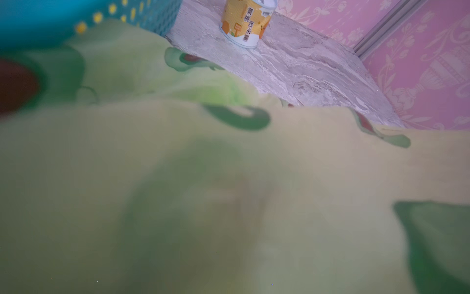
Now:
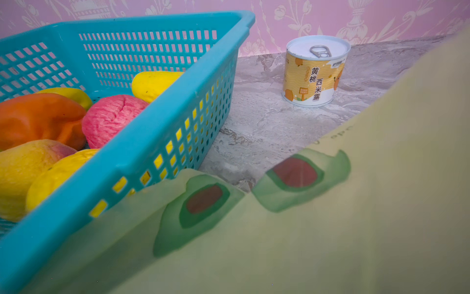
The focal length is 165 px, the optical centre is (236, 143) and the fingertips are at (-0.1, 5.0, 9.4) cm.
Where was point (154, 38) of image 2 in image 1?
out of view
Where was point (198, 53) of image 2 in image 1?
out of view
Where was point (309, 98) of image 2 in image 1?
[240, 36]
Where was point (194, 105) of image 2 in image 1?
out of view
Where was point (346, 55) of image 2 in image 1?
[273, 10]
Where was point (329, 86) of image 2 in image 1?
[256, 32]
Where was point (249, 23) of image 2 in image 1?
out of view
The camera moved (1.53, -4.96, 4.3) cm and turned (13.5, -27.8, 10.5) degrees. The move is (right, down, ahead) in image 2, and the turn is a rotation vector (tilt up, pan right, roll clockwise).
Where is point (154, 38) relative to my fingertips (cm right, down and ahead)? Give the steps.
Match in image 1: out of view, so can't triangulate
Estimated depth ~ 22.8 cm
Right of the camera ~ -11.4 cm
Down from the camera ~ -13.6 cm
Offset = (right, down, depth) - fingertips = (-11.4, -13.6, 22.8) - (-0.1, 5.0, 9.4) = (-11.3, -18.6, 13.4) cm
Is that point where the fingertips would close? no
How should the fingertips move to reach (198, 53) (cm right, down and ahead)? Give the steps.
Match in image 1: out of view, so can't triangulate
Estimated depth ~ 21.9 cm
Right of the camera ~ -5.0 cm
Down from the camera ~ -11.1 cm
Offset = (right, down, depth) - fingertips = (-5.0, -11.1, 21.9) - (-0.1, 5.0, 9.4) = (-4.9, -16.1, 12.5) cm
Is that point where the fingertips would close? no
